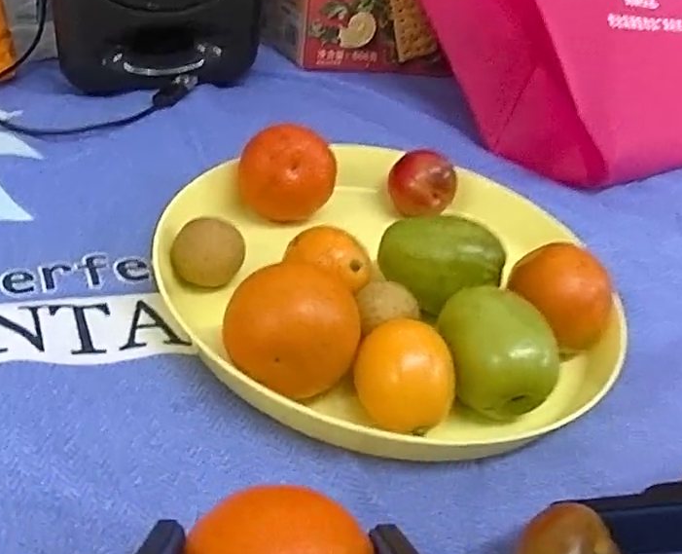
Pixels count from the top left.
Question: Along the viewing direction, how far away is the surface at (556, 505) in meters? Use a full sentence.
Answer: The depth of the surface at (556, 505) is 0.181 metres.

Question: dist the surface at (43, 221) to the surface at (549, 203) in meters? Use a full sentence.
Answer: The direct distance between the surface at (43, 221) and the surface at (549, 203) works out to 0.253 metres.

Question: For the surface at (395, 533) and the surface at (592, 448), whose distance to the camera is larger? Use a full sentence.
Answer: Ranking the surface at (395, 533) and the surface at (592, 448) by depth, the farther comes out as the surface at (592, 448).

